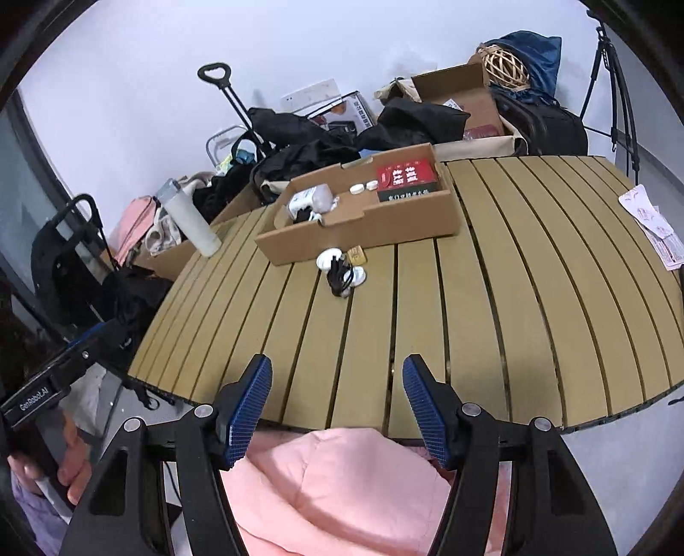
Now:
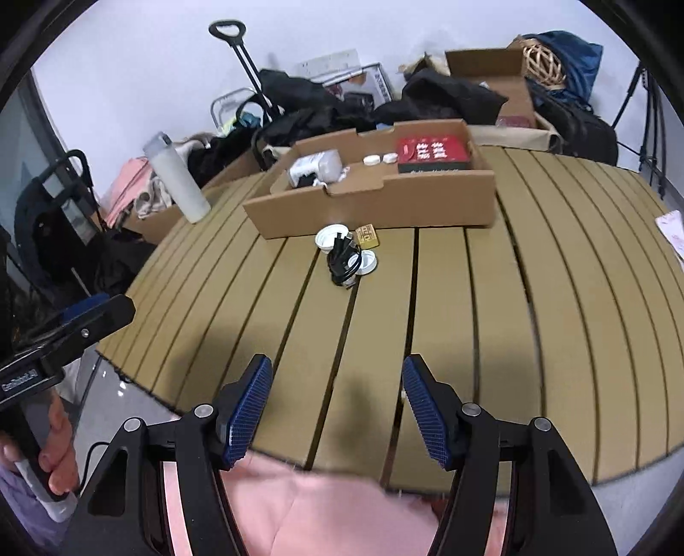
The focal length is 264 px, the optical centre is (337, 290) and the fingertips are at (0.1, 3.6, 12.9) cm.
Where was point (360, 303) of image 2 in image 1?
[355, 308]
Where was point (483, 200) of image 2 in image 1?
[445, 215]
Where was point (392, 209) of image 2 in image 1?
[375, 232]
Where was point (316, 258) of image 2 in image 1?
[319, 277]
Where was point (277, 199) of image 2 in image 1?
[282, 233]
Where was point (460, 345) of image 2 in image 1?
[434, 334]
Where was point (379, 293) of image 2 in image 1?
[369, 300]
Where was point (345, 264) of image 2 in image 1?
[341, 279]
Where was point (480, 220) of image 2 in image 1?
[447, 230]
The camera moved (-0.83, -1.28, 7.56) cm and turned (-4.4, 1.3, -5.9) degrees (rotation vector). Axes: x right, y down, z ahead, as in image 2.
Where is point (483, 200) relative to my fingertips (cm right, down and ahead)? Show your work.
Match in image 1: (445, 215)
Lens distortion: too large to triangulate
Depth by eye ≈ 23.8 cm
Right of the camera ≈ 15.6 cm
Down from the camera ≈ -9.6 cm
Offset = (right, down, depth) − fingertips = (15.6, -9.6, 23.8) − (0.1, 3.6, 12.9) = (15.5, -13.2, 10.9) cm
Between the fingers? no
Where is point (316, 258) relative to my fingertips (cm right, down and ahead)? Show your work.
Match in image 1: (319, 277)
Lens distortion: small
With the camera's turn undone = (319, 277) rotated by (4.4, -1.3, 5.9) degrees = (315, 254)
Parallax in y = 254 − 258 = -4 px, too small to triangulate
Depth by eye ≈ 32.1 cm
Right of the camera = (x − centre x) × depth ÷ focal length = (316 − 337) × 32.1 ÷ 264 = -2.6 cm
Down from the camera = (y − centre y) × depth ÷ focal length = (258 − 290) × 32.1 ÷ 264 = -3.9 cm
Offset = (right, down, depth) − fingertips = (-2.6, -3.9, 32.1) − (0.1, 3.6, 12.9) = (-2.7, -7.5, 19.2) cm
Between the fingers? no
